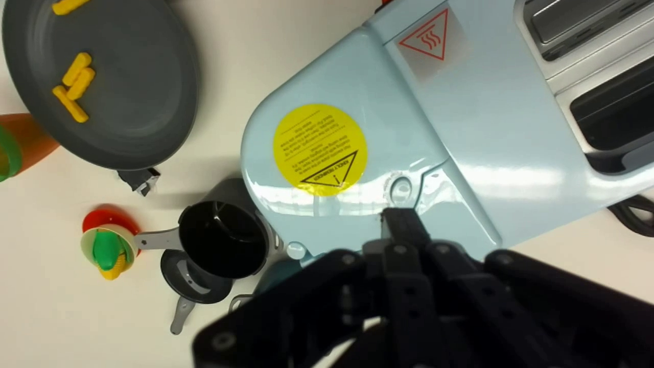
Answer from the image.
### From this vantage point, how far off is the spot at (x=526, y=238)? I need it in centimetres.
25.7 cm.

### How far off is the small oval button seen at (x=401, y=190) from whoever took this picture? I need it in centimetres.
25.0 cm.

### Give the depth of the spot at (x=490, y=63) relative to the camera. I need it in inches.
8.5 in.

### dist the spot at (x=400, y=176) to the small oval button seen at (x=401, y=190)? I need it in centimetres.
1.1 cm.

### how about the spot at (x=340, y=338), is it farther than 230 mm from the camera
No.

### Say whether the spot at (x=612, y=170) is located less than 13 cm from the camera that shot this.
No.

